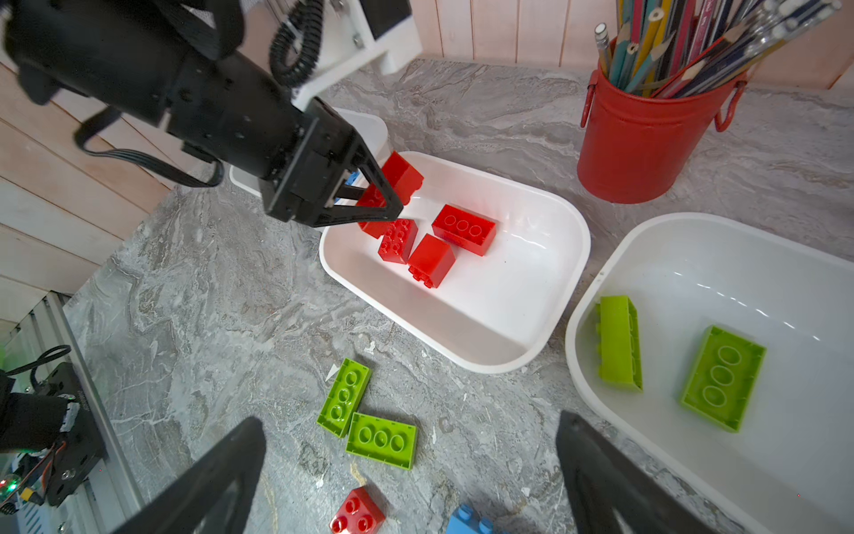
54 mm forward along the gripper axis — would that still leave it short of the lime green lego at (722,379)? Write 1 for yes and 0 for no.
Answer: 1
Lateral offset, tool tip to the lime green lego at (722,379)?
Answer: Right by 230 mm
